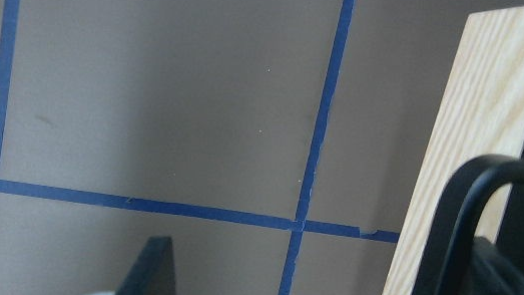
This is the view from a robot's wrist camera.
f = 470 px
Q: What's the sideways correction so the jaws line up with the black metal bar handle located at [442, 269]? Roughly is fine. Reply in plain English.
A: Roughly 34 millimetres right for the black metal bar handle located at [442, 269].
